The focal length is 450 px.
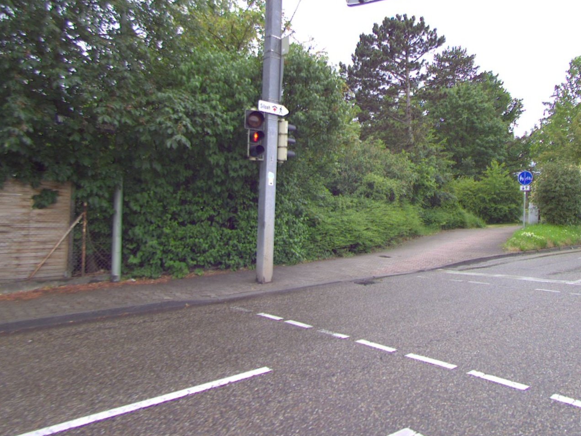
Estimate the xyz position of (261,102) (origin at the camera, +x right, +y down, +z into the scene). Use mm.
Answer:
(-560, -2202, 9032)

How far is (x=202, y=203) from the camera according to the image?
9.96 metres

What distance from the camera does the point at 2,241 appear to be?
8.15 m

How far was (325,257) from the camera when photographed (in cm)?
1275

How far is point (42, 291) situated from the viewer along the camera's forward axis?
7974 mm

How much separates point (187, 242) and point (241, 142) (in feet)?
7.75

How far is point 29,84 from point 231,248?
4.85 meters

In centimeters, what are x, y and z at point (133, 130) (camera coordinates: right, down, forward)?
(-280, -150, 833)

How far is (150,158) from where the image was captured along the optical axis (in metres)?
9.87

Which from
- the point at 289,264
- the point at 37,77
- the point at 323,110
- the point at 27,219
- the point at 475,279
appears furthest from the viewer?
the point at 289,264

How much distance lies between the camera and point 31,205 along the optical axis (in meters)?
8.37

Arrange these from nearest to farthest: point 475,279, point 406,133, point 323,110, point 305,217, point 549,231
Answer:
point 475,279, point 323,110, point 305,217, point 549,231, point 406,133

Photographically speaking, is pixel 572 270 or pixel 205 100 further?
pixel 572 270

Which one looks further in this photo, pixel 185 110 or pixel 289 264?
pixel 289 264

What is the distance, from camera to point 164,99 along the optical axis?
8.14m

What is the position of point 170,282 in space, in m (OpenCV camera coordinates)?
(-2.30, 1.19, 8.99)

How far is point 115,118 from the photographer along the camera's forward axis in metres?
7.51

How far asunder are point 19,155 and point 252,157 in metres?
3.96

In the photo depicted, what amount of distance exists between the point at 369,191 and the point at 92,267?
11055 millimetres

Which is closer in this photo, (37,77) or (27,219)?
(37,77)

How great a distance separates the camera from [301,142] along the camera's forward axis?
10.5m

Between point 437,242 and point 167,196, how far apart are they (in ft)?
40.2

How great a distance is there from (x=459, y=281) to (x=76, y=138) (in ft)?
25.6
